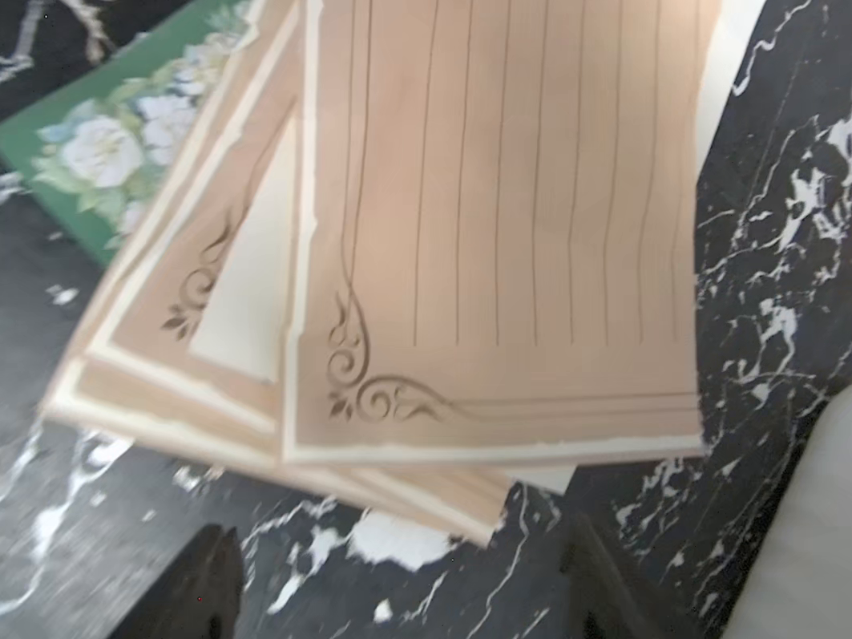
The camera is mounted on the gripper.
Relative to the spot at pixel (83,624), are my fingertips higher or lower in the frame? Higher.
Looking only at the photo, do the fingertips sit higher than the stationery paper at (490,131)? No.
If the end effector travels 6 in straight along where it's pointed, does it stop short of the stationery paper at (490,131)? No.
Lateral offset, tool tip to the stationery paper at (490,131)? Right by 1 in.
